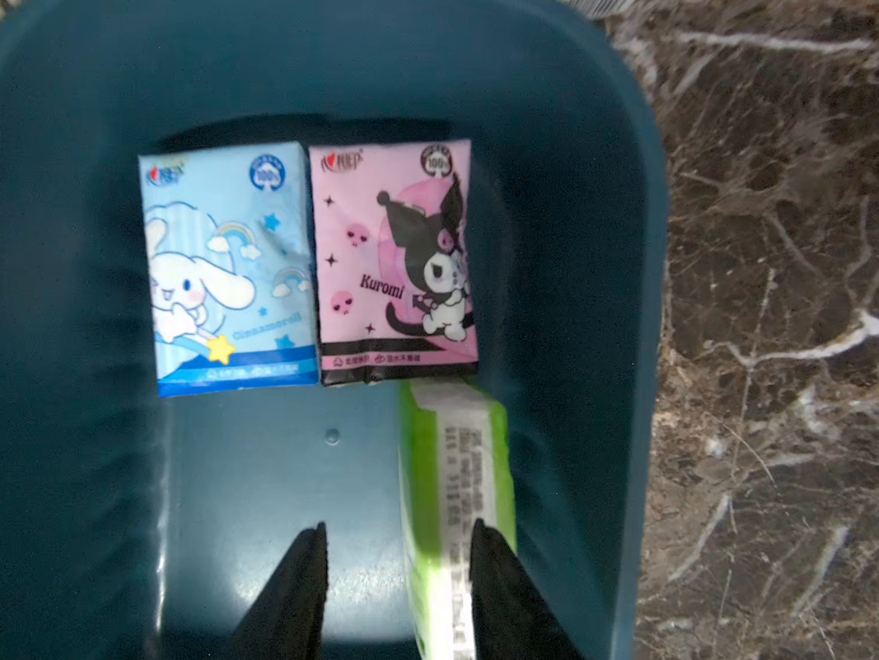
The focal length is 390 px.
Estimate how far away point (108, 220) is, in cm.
12.5
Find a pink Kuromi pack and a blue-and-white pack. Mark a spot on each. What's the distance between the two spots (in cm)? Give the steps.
Pink Kuromi pack: pixel (389, 193), depth ≈ 12.4 cm
Blue-and-white pack: pixel (229, 256), depth ≈ 12.4 cm
Offset across the image ≈ 5.4 cm
Depth offset = 12.4 - 12.4 = 0.0 cm
Straight-line distance = √(offset across the image² + depth offset²) = √(5.4² + 0.0²) = 5.4 cm
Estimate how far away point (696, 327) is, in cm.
16.5
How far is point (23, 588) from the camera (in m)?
0.106
